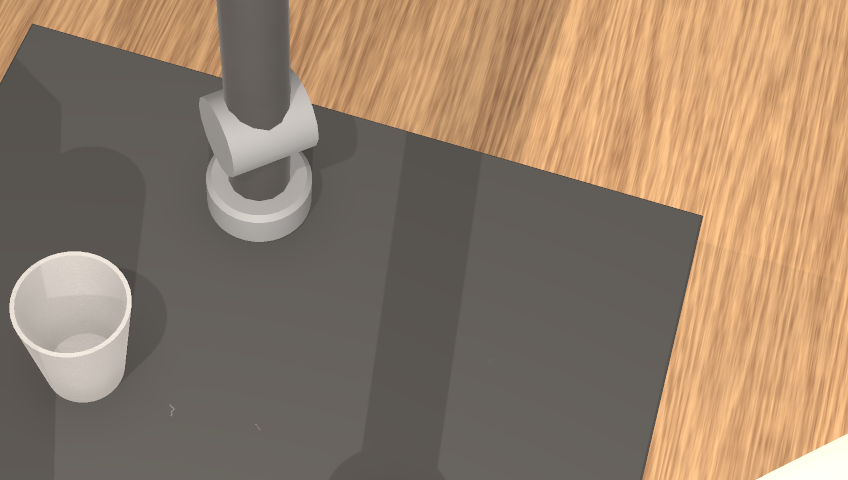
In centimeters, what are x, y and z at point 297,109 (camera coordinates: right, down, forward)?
(-8.6, -8.9, 107.9)

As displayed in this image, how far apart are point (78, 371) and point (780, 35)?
5.210ft

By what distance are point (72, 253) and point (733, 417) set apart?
120.3cm

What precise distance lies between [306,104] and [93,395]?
246 mm

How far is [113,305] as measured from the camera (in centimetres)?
107.5

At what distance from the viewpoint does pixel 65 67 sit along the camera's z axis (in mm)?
1235

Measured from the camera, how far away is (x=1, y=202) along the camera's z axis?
1170 mm

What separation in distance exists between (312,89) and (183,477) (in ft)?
4.062

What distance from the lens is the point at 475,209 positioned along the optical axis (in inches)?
47.26

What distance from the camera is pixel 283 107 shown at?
3.499 ft

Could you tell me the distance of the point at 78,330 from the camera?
111.3 cm

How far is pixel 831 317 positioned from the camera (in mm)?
2135

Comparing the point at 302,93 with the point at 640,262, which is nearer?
the point at 302,93

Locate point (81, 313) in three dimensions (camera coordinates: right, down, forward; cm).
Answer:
(-23.7, 5.1, 109.8)

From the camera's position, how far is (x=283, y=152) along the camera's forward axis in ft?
3.581

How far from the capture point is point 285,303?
45.15 inches

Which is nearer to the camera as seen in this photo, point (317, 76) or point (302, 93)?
point (302, 93)

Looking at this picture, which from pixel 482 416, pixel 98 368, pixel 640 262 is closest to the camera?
pixel 98 368

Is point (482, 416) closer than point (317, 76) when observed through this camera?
Yes

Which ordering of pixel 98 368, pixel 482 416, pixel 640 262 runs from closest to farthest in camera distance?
pixel 98 368, pixel 482 416, pixel 640 262

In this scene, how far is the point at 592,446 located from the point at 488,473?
0.077 m

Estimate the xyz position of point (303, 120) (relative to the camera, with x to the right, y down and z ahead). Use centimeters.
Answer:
(-8.2, -8.1, 108.3)

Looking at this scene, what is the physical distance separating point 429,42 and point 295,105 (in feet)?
4.111
